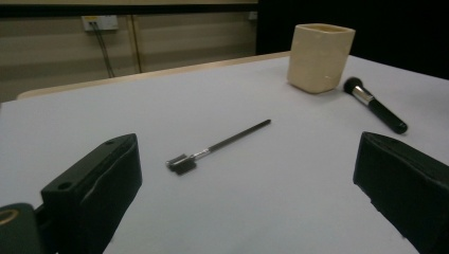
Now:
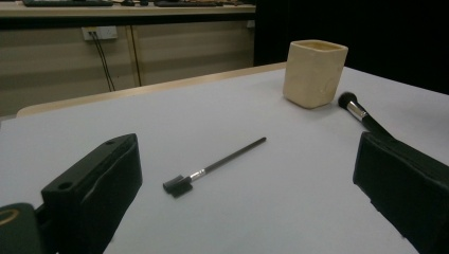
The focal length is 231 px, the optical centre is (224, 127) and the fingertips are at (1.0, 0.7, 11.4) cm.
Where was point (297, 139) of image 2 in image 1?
[302, 122]
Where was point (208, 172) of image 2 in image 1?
[212, 151]
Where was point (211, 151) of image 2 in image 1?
[214, 132]
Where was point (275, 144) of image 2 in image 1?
[280, 126]
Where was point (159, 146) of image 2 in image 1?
[161, 127]
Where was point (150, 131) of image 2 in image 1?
[150, 114]
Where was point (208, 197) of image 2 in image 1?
[212, 176]
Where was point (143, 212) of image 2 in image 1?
[146, 188]
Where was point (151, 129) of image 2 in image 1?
[151, 112]
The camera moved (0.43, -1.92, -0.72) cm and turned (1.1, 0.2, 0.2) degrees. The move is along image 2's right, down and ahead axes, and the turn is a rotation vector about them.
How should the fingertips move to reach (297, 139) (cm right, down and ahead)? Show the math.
Match in image 1: (302, 122)
Lens distortion: small
Corrected for the turn = (302, 122) rotated by (-1.1, -0.2, -0.2) degrees = (301, 126)
Parallax in y = 126 − 139 = -13 px
Pixels from centre = 126 − 127 = -1 px
Depth = (focal length × move down − pixels from centre × move ahead) / parallax = (231 × (-1.92) − (-1) × (-0.72)) / (-13) = (-443.52 − 0.72) / (-13) = -444.24 / (-13) = 34.2 cm
Right of the camera = (x − centre x) × depth / focal length = (297 − 224) × 34.2 / 231 = 10.8 cm
Down from the camera = (y − centre y) × depth / focal length = (139 − 127) × 34.2 / 231 = 1.8 cm
From the fingertips = (right, down, depth) − fingertips = (10.8, 1.8, 34.2) − (1.0, 0.7, 11.4) = (9.8, 1.1, 22.8) cm
Would the fingertips close on that exact spot? no
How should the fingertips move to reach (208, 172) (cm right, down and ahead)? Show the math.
Match in image 1: (212, 151)
Lens distortion: small
Corrected for the turn = (212, 151) rotated by (-1.1, -0.2, -0.2) degrees = (211, 156)
Parallax in y = 156 − 172 = -16 px
Pixels from centre = 156 − 127 = 29 px
Depth = (focal length × move down − pixels from centre × move ahead) / parallax = (231 × (-1.92) − 29 × (-0.72)) / (-16) = (-443.52 − (-20.88)) / (-16) = -422.64 / (-16) = 26.4 cm
Right of the camera = (x − centre x) × depth / focal length = (208 − 224) × 26.4 / 231 = -1.8 cm
Down from the camera = (y − centre y) × depth / focal length = (172 − 127) × 26.4 / 231 = 5.1 cm
From the fingertips = (right, down, depth) − fingertips = (-1.8, 5.1, 26.4) − (1.0, 0.7, 11.4) = (-2.8, 4.4, 15.0) cm
Would the fingertips close on that exact spot? no
